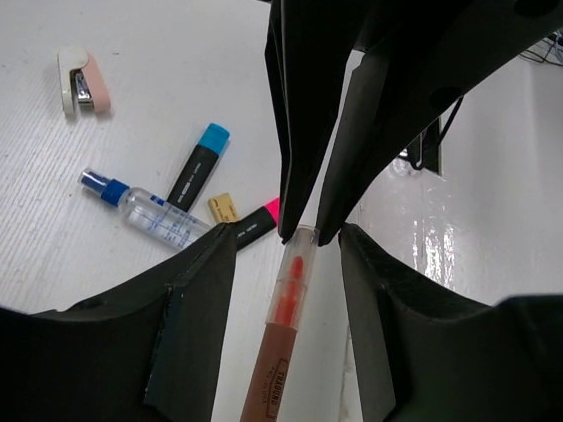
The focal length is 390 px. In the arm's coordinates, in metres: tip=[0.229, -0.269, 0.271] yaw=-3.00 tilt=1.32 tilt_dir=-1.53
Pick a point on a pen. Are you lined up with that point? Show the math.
Pen: pixel (263, 399)
Spot straight below the gripper: (287, 230)
Offset right in the picture ≈ -0.008 m
Offset up in the picture ≈ -0.057 m
Picture right, in the arm's axes = (cos(yaw), sin(yaw)) = (cos(-3.00), sin(-3.00)) = (-0.990, -0.141)
Picture up, in the arm's axes = (-sin(yaw), cos(yaw)) = (0.141, -0.990)
Move = offset right · picture right + offset up · picture up = -0.008 · (-0.990, -0.141) + (-0.057) · (0.141, -0.990) = (0.000, 0.058) m
New position = tip + move = (0.229, -0.269) + (0.000, 0.058) = (0.229, -0.211) m
Length of the move = √(0.000² + 0.058²) = 0.058 m
Lined up (within 0.02 m)? 0.058 ≥ 0.02, so no
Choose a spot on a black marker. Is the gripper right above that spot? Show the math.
Black marker: pixel (205, 154)
Spot straight below the gripper: (287, 230)
Offset right in the picture ≈ -0.004 m
Offset up in the picture ≈ 0.152 m
Picture right, in the arm's axes = (cos(yaw), sin(yaw)) = (cos(-3.00), sin(-3.00)) = (-0.990, -0.141)
Picture up, in the arm's axes = (-sin(yaw), cos(yaw)) = (0.141, -0.990)
Move = offset right · picture right + offset up · picture up = -0.004 · (-0.990, -0.141) + 0.152 · (0.141, -0.990) = (0.025, -0.150) m
New position = tip + move = (0.229, -0.269) + (0.025, -0.150) = (0.254, -0.419) m
Length of the move = √(0.025² + (-0.150)²) = 0.152 m
Lined up (within 0.02 m)? 0.152 ≥ 0.02, so no
